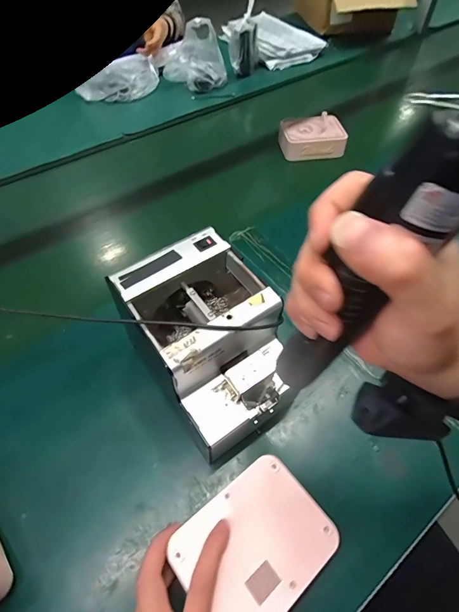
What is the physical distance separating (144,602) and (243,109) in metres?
1.13

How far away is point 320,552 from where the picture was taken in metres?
0.30

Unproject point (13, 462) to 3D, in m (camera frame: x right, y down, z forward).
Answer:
(-0.232, 0.168, 0.380)

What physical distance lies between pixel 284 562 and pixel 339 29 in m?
1.41

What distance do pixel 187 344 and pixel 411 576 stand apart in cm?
37.2

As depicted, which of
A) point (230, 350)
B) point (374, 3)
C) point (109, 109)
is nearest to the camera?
point (230, 350)

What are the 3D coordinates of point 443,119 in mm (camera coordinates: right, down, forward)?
(72, -63, 119)

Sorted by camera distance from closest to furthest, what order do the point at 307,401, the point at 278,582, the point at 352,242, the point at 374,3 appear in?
the point at 352,242 < the point at 278,582 < the point at 307,401 < the point at 374,3

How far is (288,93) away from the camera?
105.2 cm

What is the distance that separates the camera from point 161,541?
303 millimetres

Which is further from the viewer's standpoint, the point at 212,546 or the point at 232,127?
the point at 232,127

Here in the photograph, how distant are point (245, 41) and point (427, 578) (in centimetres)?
110.9

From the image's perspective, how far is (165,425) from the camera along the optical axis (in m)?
0.41

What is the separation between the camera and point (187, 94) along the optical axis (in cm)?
91.8

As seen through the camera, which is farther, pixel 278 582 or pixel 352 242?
pixel 278 582

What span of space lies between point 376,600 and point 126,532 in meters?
0.29

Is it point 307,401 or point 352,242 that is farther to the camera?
point 307,401

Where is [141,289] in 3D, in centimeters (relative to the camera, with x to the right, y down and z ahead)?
(-8.4, -1.6, 33.6)

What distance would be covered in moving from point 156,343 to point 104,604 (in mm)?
260

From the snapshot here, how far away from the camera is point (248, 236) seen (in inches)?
22.99

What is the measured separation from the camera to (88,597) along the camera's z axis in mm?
336

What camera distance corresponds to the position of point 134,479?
1.256 ft

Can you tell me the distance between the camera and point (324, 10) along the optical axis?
108.2cm
